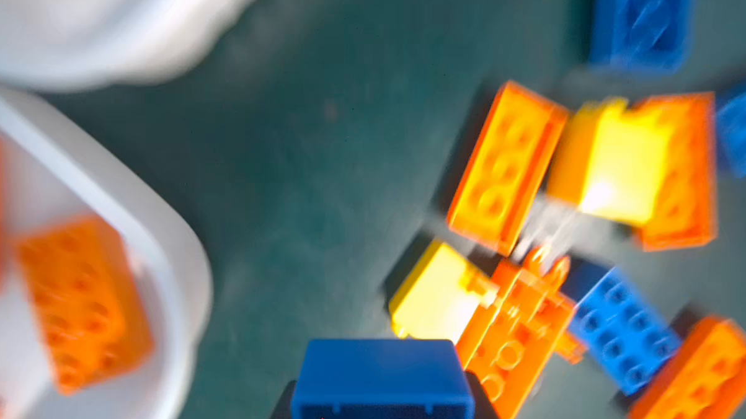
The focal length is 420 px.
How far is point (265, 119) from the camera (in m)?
0.192
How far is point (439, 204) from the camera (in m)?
0.201
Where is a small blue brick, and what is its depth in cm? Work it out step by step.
Pixel: (626, 333)
Edge pixels: (586, 343), (639, 296)
Span in the image = sqrt((639 - 586)**2 + (343 - 296)**2) = 71 px
Actual span ~ 3.2 cm
Depth = focal length * actual span / span in the image = 420 * 3.2 / 71 = 18.9 cm
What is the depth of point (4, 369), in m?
0.184
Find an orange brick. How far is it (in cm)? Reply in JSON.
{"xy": [696, 393], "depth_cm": 20.9}
